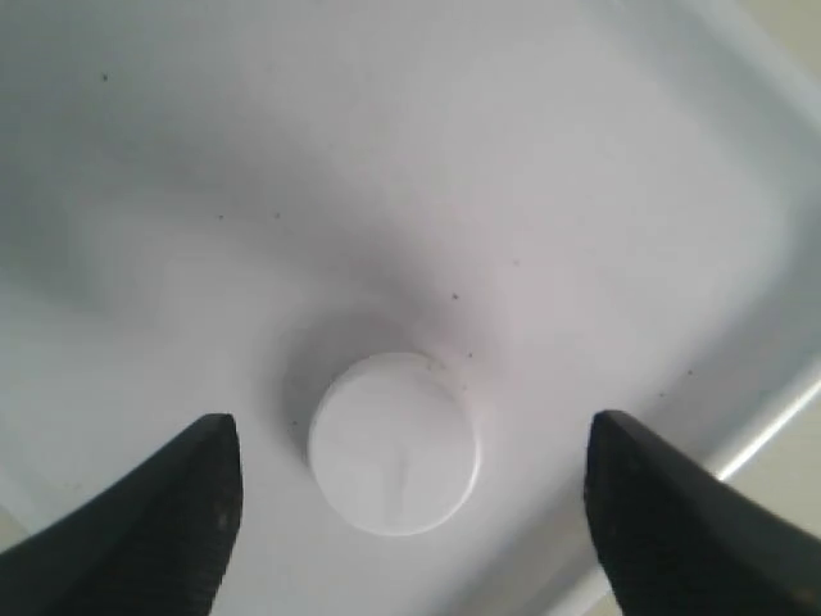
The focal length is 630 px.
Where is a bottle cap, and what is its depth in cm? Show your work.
Location: (395, 442)
Endpoints: (345, 372), (442, 523)
Span in the image = √((442 - 345)² + (523 - 372)²) = 179 px
True span ≈ 4.4 cm
Distance = focal length · true span / span in the image = 630 · 4.4 / 179 = 15.5 cm
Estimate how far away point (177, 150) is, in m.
0.154
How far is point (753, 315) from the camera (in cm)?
14.7
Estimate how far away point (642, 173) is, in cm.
14.7
